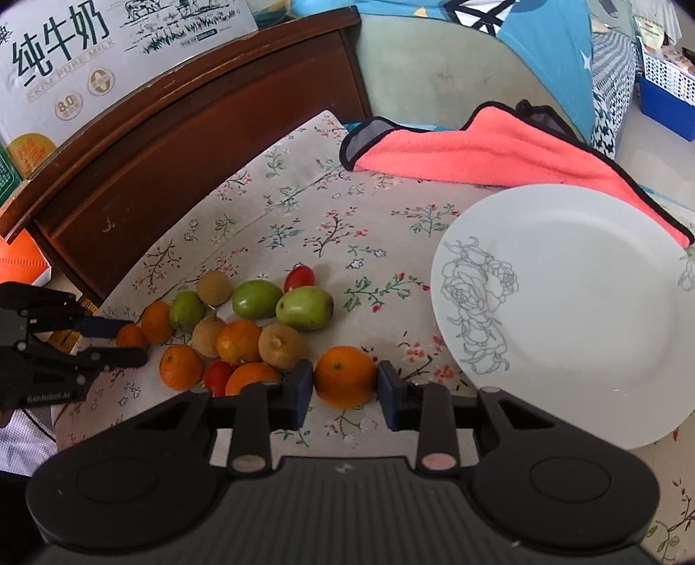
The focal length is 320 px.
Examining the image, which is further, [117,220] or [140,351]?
[117,220]

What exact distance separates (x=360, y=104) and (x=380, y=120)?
0.141m

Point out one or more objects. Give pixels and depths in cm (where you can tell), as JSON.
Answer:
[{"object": "milk carton box", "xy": [87, 47]}, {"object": "white plate", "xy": [573, 304], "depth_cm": 16.0}]

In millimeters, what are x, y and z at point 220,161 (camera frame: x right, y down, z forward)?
(-138, -147, 326)

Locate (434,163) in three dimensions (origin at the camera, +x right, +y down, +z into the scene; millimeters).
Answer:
(85, -120, 276)

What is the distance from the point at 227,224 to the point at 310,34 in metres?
0.256

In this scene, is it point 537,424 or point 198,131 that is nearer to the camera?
point 537,424

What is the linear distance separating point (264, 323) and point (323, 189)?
0.172 m

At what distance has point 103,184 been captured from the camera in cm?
24.4

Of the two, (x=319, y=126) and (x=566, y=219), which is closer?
(x=566, y=219)

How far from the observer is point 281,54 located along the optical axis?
0.305 metres

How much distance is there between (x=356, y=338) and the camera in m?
0.193

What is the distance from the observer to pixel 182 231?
1.005 ft

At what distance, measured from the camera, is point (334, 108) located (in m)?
0.398

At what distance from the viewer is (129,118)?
22.3 centimetres

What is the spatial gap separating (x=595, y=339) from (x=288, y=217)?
27.5 centimetres

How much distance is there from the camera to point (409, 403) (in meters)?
0.098

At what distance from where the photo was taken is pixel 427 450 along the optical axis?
0.061 metres
